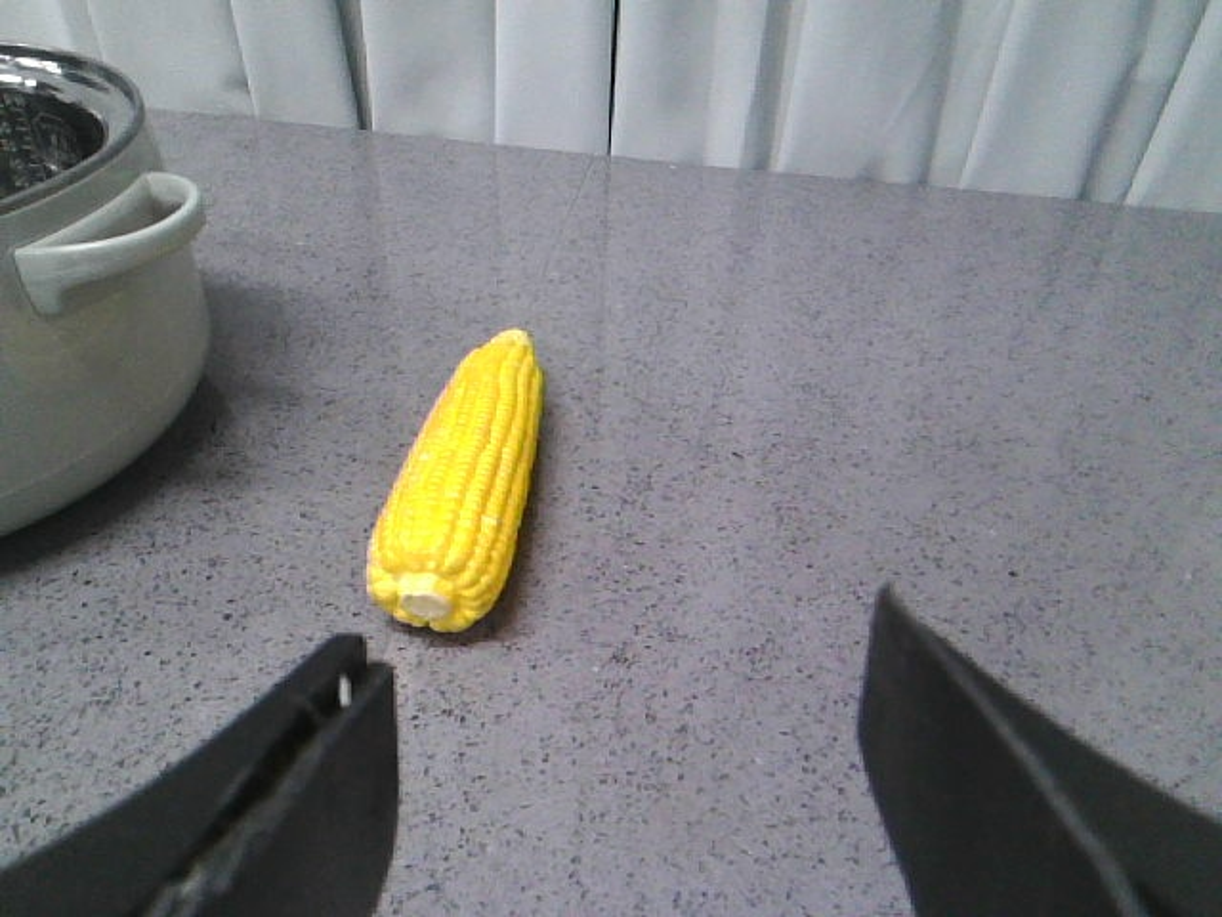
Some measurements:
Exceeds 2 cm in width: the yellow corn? Yes
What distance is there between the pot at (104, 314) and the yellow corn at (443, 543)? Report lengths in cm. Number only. 15.3
